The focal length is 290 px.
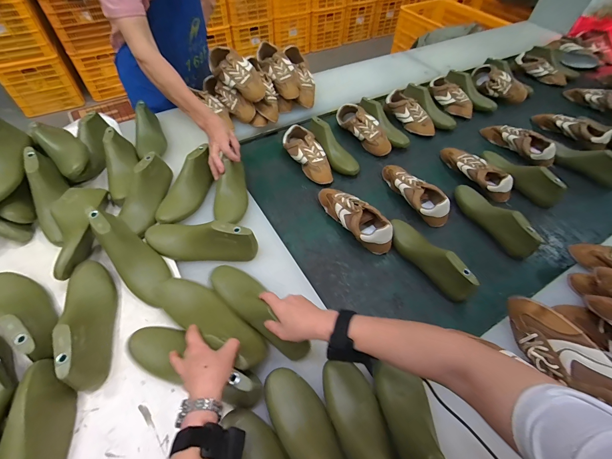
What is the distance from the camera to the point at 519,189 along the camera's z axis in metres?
0.905

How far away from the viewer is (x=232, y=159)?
75.2 cm

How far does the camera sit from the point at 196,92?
95.0cm

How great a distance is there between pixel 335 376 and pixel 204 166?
1.904 feet

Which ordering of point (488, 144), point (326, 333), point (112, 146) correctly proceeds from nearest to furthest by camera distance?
point (326, 333) < point (112, 146) < point (488, 144)

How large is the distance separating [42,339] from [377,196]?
810 millimetres

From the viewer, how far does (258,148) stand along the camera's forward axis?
3.275 ft

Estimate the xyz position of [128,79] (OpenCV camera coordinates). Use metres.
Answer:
(-0.610, -0.514, 1.010)

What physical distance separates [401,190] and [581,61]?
1.668 metres

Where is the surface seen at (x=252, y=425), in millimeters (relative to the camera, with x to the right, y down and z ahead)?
(-84, 307, 461)

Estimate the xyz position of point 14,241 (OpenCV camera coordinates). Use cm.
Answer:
(-65.9, 2.7, 66.4)

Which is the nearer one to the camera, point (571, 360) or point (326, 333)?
point (326, 333)

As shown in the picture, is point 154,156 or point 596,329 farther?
point 154,156

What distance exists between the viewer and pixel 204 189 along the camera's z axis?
75.3cm

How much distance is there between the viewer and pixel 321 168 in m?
0.869

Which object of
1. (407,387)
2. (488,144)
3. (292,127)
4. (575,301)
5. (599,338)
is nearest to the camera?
(407,387)

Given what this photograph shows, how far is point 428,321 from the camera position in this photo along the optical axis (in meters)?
0.643

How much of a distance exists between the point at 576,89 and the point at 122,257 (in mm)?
1990

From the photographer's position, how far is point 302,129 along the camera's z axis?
94.9 cm

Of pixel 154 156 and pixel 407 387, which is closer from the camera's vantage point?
pixel 407 387

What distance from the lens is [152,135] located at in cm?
88.0

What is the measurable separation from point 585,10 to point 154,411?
237.5cm

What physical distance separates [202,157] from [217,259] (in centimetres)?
28.9
